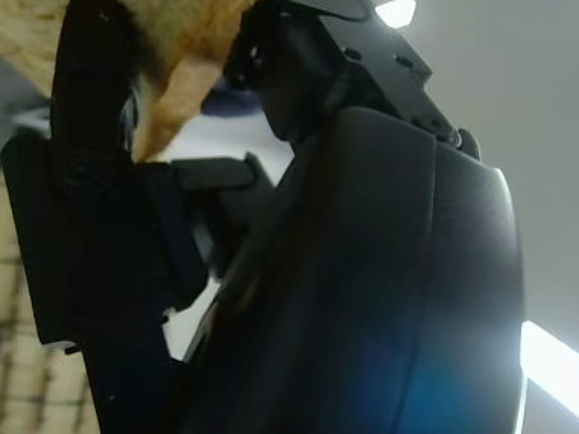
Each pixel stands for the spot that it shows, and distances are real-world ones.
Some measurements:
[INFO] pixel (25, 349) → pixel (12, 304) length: 1.1 ft
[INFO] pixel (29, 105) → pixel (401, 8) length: 9.3 ft
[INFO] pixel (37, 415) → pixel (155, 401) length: 11.9 ft
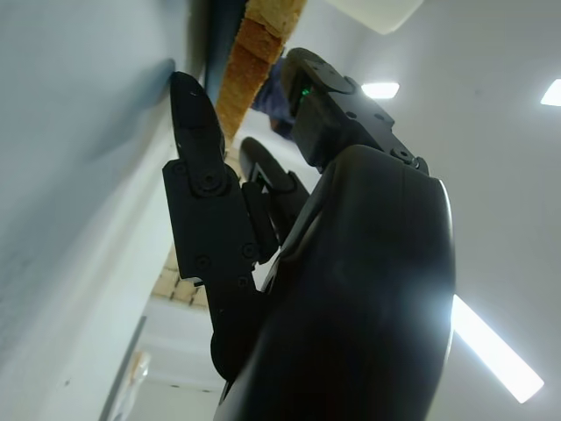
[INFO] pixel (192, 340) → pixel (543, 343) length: 11.8 ft
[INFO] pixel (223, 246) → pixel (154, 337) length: 13.8 ft
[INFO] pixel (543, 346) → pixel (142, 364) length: 7.5 ft
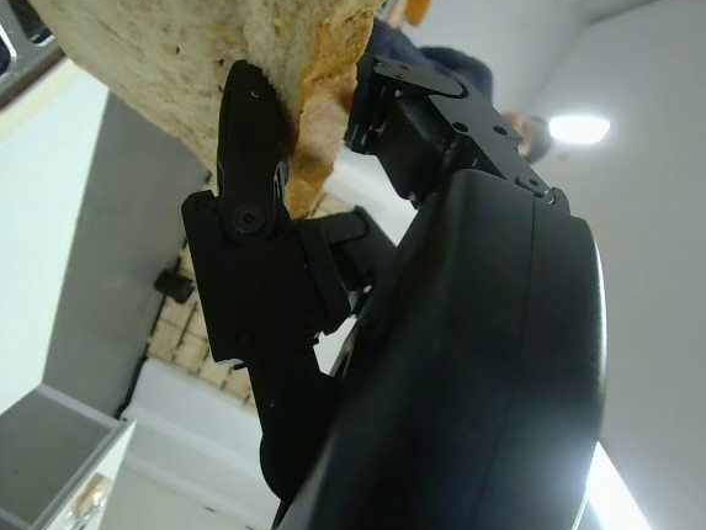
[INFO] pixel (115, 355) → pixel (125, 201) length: 5.0 ft
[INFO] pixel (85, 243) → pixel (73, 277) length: 0.7 ft
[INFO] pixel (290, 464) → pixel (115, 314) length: 10.0 ft
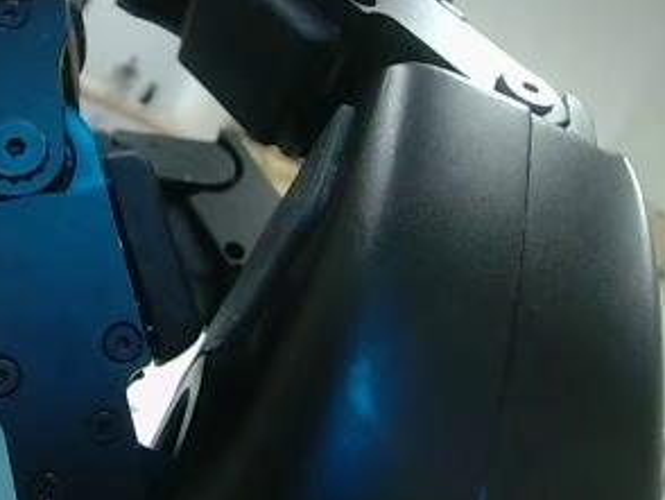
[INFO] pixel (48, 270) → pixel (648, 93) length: 13.6 ft
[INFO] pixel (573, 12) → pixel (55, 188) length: 12.5 ft
